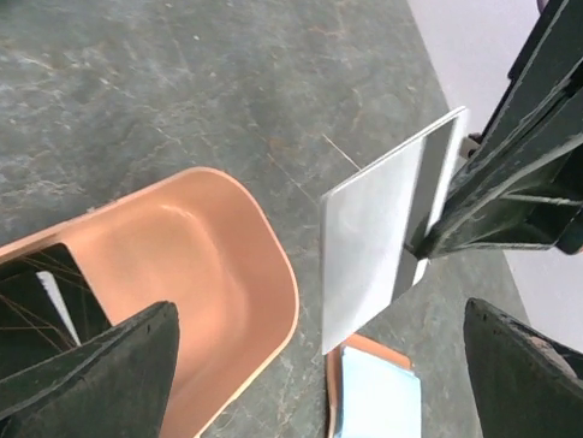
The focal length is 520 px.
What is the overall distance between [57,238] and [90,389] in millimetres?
141

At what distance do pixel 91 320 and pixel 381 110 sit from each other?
432 mm

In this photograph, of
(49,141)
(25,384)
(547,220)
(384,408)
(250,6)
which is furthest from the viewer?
(250,6)

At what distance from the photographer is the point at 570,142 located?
0.598 ft

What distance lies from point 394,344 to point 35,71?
0.325 metres

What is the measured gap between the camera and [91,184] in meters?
0.265

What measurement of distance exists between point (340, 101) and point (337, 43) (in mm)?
79

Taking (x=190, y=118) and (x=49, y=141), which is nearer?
(x=49, y=141)

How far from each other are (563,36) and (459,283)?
42.9 cm

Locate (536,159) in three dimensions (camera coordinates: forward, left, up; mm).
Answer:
(182, -88, 21)

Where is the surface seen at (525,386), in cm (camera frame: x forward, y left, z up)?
(9.6, -4.5, -3.2)

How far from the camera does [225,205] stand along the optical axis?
28.9cm

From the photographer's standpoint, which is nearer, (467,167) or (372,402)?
(467,167)

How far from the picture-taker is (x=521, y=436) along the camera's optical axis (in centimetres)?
9.7

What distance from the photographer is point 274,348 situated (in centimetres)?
25.9

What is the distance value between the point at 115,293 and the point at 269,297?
8.6 cm

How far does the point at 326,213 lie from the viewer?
0.423ft

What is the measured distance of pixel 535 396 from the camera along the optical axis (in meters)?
0.091

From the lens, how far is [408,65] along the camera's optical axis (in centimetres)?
70.2

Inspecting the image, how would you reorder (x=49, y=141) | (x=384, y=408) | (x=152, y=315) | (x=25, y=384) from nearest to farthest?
(x=25, y=384) < (x=152, y=315) < (x=49, y=141) < (x=384, y=408)

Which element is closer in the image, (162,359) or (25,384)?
(25,384)

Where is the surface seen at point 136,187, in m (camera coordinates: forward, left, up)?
(0.286, 0.082, 0.017)

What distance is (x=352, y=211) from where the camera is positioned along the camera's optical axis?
0.137 meters
